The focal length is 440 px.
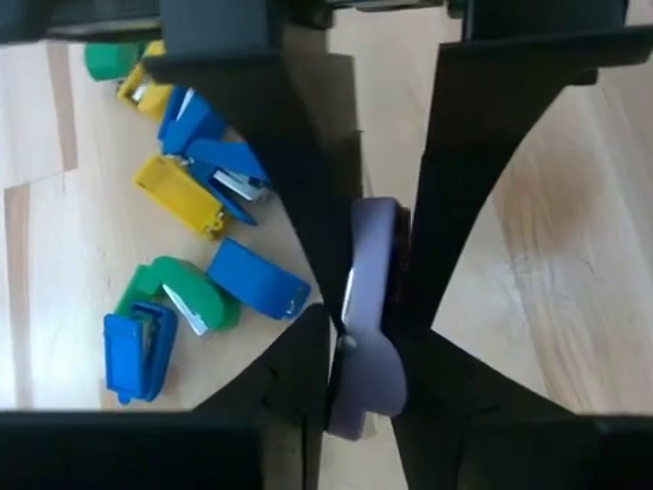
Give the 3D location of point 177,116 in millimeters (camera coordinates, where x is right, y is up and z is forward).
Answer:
(-64, 55, 187)

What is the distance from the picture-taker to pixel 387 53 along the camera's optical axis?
190 millimetres

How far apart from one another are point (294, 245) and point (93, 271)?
9.5 cm

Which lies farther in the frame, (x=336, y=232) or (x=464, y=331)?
(x=464, y=331)

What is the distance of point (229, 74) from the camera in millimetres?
75

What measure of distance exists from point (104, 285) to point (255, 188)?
0.085 metres

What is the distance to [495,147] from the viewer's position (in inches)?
3.13

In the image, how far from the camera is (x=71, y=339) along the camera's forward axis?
0.195 metres

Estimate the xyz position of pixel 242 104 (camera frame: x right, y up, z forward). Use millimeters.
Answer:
(-15, 26, 81)

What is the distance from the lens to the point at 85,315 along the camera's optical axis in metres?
0.196

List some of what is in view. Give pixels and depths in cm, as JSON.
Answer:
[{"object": "purple stapler remover", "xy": [369, 313], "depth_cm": 9.5}]

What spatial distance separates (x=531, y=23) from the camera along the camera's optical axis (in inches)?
2.59

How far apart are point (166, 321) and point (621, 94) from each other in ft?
0.645

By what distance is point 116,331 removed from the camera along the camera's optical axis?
6.45 inches

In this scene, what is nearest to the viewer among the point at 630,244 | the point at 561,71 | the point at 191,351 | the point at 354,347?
the point at 561,71

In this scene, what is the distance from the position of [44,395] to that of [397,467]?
157mm

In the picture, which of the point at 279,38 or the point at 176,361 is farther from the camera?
the point at 176,361

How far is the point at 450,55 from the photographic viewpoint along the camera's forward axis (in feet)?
0.214
